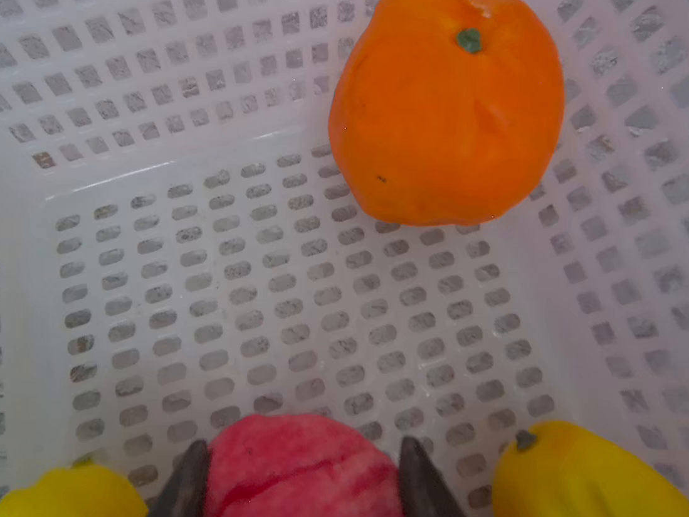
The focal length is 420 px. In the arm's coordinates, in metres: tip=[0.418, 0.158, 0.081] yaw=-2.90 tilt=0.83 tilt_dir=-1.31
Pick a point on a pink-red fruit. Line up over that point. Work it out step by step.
Pink-red fruit: pixel (300, 514)
Going straight down, the gripper lands at: (295, 463)
Gap right in the image ≈ 0.001 m
Gap up in the image ≈ -0.004 m
Image right, in the arm's axes = (cos(yaw), sin(yaw)) = (cos(-2.90), sin(-2.90)) = (-0.971, -0.239)
Image up, in the arm's axes = (-sin(yaw), cos(yaw)) = (0.239, -0.971)
Move = gap right × image right + gap up × image up = 0.001 × (-0.971, -0.239) + (-0.004) × (0.239, -0.971) = (-0.002, 0.004) m
New position = tip + move = (0.418, 0.158) + (-0.002, 0.004) = (0.416, 0.162) m
Length of the move = √((-0.002)² + 0.004²) = 0.004 m
Lined up before moving (within 0.02 m)? 0.004 < 0.02, so yes
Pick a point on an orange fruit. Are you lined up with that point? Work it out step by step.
Orange fruit: pixel (444, 103)
Going straight down, the gripper lands at: (295, 463)
Gap right in the image ≈ 0.040 m
Gap up in the image ≈ 0.084 m
Image right, in the arm's axes = (cos(yaw), sin(yaw)) = (cos(-2.90), sin(-2.90)) = (-0.971, -0.239)
Image up, in the arm's axes = (-sin(yaw), cos(yaw)) = (0.239, -0.971)
Move = gap right × image right + gap up × image up = 0.040 × (-0.971, -0.239) + 0.084 × (0.239, -0.971) = (-0.019, -0.091) m
New position = tip + move = (0.418, 0.158) + (-0.019, -0.091) = (0.399, 0.067) m
Length of the move = √((-0.019)² + (-0.091)²) = 0.093 m
Lined up (within 0.02 m)? 0.093 ≥ 0.02, so no
